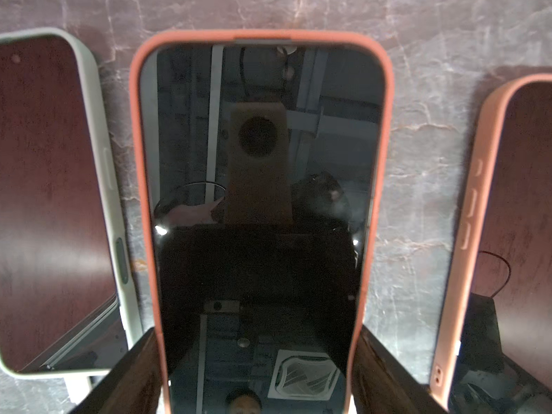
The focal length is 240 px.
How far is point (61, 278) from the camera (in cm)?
11.3
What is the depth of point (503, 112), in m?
0.098
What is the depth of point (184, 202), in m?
0.083
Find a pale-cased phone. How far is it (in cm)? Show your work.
Position in the image: (24, 198)
Edge pixels: (3, 34), (68, 391)
Apparent size = √((68 - 3)² + (391 - 34)²) = 363 px
Actual size ≈ 16.6 cm
Distance = focal length × actual size / apparent size = 240 × 16.6 / 363 = 11.0 cm
